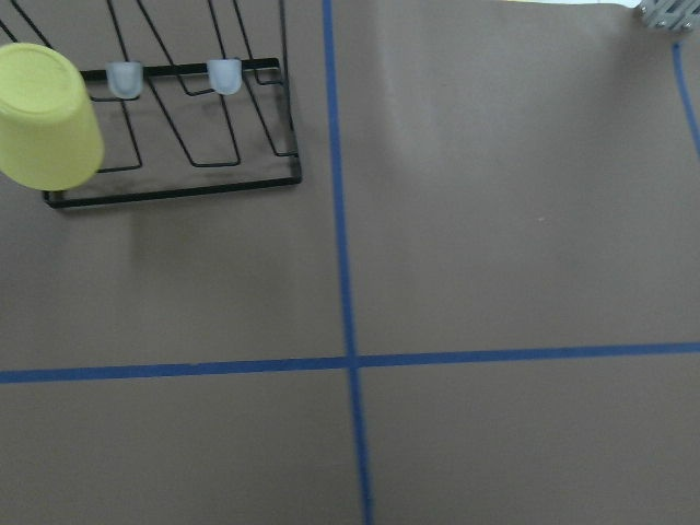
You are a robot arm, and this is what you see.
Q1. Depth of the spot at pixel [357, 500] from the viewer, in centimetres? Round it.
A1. It's about 41 centimetres away.

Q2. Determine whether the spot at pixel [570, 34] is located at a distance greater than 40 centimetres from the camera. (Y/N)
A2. Y.

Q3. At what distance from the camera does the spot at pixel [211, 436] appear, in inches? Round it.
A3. It's 16 inches away.

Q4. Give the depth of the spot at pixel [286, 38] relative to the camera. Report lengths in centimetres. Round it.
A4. 50 centimetres.

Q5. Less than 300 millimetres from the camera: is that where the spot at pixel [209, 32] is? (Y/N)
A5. N.

